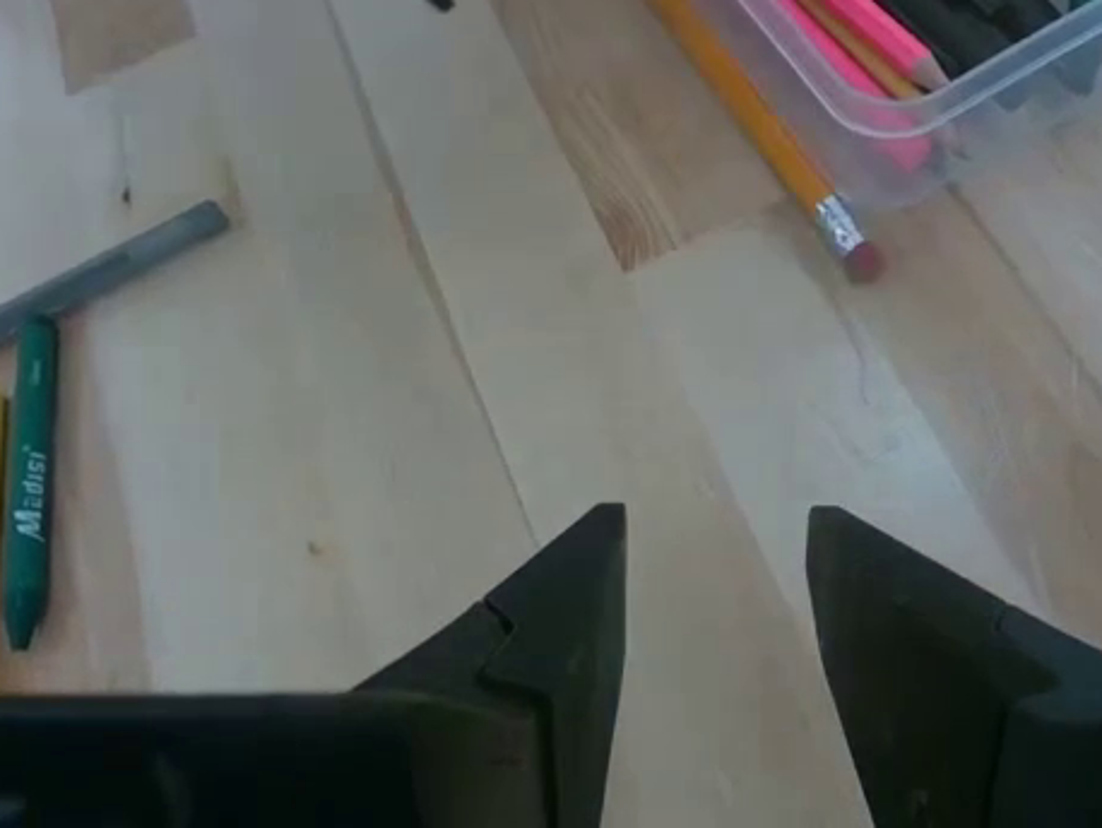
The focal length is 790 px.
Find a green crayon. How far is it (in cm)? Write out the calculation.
Location: (30, 472)
Endpoints: (23, 649), (36, 319)
Apparent span = √((36 − 23)² + (649 − 319)²) = 330 px
Real span ≈ 8.8 cm
Distance from the camera = focal length × real span / apparent span = 790 × 8.8 / 330 = 21.1 cm
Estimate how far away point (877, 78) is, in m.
0.182
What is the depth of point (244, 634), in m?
0.179
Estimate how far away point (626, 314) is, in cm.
18.8
